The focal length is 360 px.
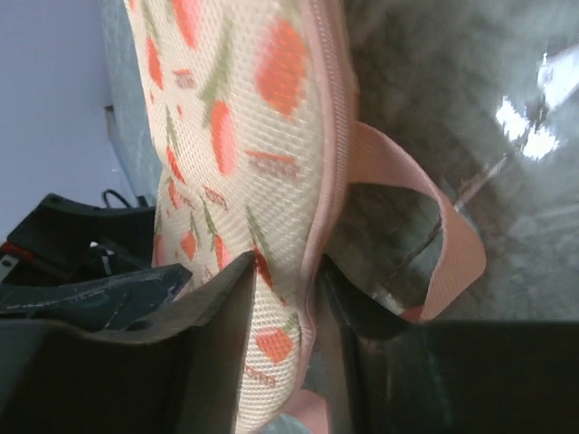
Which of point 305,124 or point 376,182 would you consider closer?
point 305,124

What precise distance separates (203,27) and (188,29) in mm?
12

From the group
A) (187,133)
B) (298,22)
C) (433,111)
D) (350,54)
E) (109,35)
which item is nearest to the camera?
(298,22)

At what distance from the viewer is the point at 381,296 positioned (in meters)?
0.148

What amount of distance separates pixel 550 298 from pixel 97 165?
0.784 m

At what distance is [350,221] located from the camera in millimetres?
152

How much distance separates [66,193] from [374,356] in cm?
83.5

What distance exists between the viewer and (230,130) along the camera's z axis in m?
0.117

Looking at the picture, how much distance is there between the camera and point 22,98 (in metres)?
0.534

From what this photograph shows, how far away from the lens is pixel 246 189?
0.406ft

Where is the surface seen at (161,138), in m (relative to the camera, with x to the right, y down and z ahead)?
(-0.071, -0.040, 0.186)

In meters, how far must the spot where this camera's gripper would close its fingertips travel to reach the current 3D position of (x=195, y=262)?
0.105

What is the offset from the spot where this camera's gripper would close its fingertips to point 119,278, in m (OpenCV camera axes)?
(-0.102, 0.020, 0.066)

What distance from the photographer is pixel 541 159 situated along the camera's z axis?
8.5 centimetres

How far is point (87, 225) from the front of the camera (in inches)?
11.37

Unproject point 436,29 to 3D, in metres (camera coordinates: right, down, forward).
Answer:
(0.039, -0.051, 0.097)

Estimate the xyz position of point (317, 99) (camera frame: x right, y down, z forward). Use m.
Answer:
(0.005, -0.028, 0.086)

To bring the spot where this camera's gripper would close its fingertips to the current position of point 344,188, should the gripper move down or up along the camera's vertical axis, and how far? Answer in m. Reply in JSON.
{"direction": "up", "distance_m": 0.026}

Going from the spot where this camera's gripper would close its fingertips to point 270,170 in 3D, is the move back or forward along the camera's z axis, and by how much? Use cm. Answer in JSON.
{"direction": "back", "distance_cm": 4.0}

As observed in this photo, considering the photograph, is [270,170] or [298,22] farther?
[270,170]

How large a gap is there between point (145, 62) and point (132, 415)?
0.165 meters

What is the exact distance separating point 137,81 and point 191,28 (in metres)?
0.318

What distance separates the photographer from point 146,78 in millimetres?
176

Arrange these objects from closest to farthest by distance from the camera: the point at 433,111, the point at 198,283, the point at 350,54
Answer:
the point at 433,111, the point at 350,54, the point at 198,283

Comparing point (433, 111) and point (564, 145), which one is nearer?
point (564, 145)

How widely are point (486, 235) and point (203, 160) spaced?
0.107 meters

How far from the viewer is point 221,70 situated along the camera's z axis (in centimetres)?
10.9
